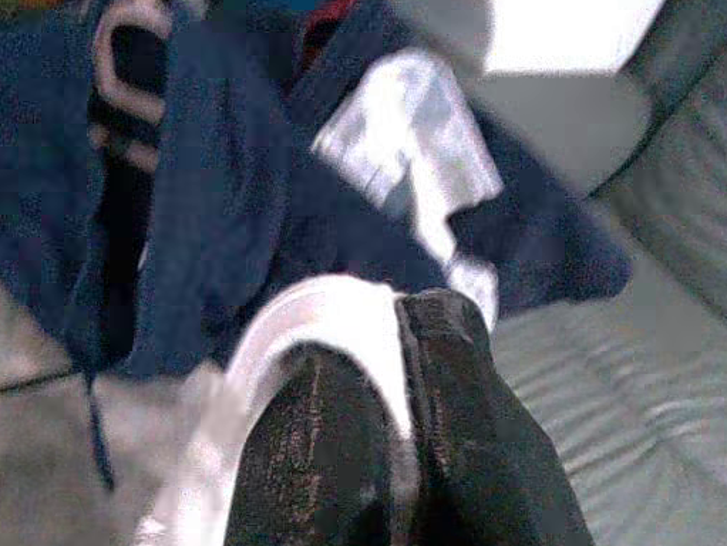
A string stretched from the point at <20, 77> to the point at <94, 134> would measure 54 mm.
Looking through the camera, the point at <720, 154> is about 843 mm away.
From the point at <54, 475> to the point at <236, 81> it is 781 mm.
A straight line from the point at <643, 343> to the point at <720, 154> would be 333 mm long.
